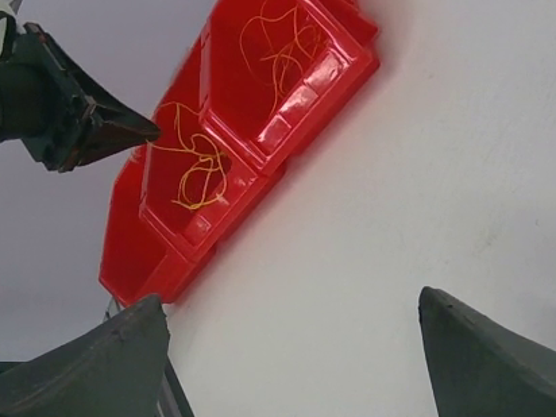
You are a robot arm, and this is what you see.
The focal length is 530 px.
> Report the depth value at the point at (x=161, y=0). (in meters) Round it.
0.72 m
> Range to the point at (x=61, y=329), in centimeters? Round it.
77 cm
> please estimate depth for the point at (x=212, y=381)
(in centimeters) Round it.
43 cm
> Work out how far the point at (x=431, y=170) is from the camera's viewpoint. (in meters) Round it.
0.28 m
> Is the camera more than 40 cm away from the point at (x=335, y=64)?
no
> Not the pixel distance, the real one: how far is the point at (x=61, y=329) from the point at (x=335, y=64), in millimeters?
616 mm
